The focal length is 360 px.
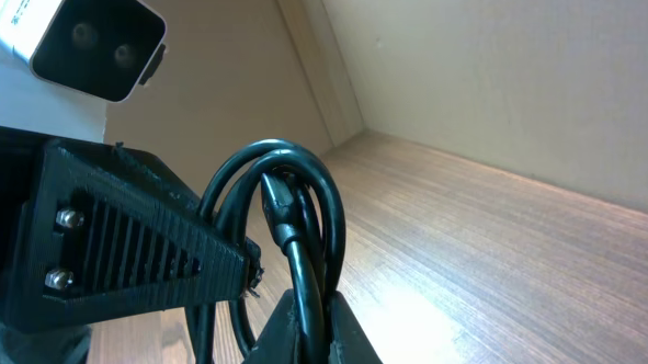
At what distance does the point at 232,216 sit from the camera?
0.386 ft

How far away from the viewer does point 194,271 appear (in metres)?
0.116

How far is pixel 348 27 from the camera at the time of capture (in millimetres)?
817

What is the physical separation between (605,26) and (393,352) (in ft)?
1.446

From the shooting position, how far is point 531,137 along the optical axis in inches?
21.82

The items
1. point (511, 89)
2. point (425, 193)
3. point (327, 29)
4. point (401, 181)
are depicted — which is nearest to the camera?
point (511, 89)

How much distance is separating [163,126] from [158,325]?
415 millimetres

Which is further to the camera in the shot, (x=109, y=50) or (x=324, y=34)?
(x=324, y=34)

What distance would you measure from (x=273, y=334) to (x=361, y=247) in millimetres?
549

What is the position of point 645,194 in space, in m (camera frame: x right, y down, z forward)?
(0.406, 0.016, 0.456)

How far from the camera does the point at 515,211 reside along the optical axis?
0.547 metres

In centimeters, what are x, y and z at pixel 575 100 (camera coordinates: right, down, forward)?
(32.7, -10.6, 46.5)

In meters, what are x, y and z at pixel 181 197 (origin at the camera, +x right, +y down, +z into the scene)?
(-0.052, 0.006, 0.129)

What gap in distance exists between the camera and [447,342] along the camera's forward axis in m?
0.415

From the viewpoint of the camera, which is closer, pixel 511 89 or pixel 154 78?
pixel 511 89

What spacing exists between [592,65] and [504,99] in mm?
138

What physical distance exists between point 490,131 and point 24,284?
2.126ft

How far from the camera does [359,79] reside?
899 millimetres

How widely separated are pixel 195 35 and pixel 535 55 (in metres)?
0.651

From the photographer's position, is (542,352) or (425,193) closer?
(542,352)

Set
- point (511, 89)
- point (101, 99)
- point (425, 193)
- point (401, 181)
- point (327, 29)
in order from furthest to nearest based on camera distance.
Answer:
point (327, 29) > point (401, 181) > point (425, 193) > point (511, 89) > point (101, 99)

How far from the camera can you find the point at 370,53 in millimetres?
795

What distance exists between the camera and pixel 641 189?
1.497 ft
